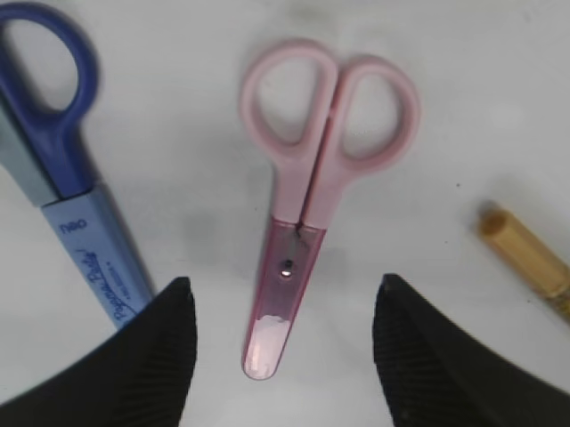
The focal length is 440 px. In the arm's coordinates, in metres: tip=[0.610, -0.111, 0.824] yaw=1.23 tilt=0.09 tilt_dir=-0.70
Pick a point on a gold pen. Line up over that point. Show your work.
Gold pen: pixel (525, 258)
Where the gripper would land: (283, 239)
Offset right in the image ~ 0.077 m
Offset up in the image ~ -0.004 m
Image right, in the arm's axes = (cos(yaw), sin(yaw)) = (cos(1.23), sin(1.23)) = (0.334, 0.942)
Image up, in the arm's axes = (-sin(yaw), cos(yaw)) = (-0.942, 0.334)
Move = offset right * image right + offset up * image up = 0.077 * (0.334, 0.942) + (-0.004) * (-0.942, 0.334) = (0.029, 0.071) m
Goal = tip + move = (0.610, -0.111) + (0.029, 0.071) = (0.639, -0.040) m
Length of the move = sqrt(0.029**2 + 0.071**2) = 0.077 m
Lined up before moving (within 0.02 m)? 0.077 >= 0.02, so no
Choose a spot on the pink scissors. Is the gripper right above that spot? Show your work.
Pink scissors: pixel (307, 178)
Where the gripper would land: (283, 239)
Offset right in the image ~ 0.007 m
Offset up in the image ~ 0.022 m
Image right, in the arm's axes = (cos(yaw), sin(yaw)) = (cos(1.23), sin(1.23)) = (0.334, 0.942)
Image up, in the arm's axes = (-sin(yaw), cos(yaw)) = (-0.942, 0.334)
Move = offset right * image right + offset up * image up = 0.007 * (0.334, 0.942) + 0.022 * (-0.942, 0.334) = (-0.018, 0.014) m
Goal = tip + move = (0.610, -0.111) + (-0.018, 0.014) = (0.592, -0.097) m
Length of the move = sqrt((-0.018)**2 + 0.014**2) = 0.023 m
Lined up (within 0.02 m)? 0.023 >= 0.02, so no
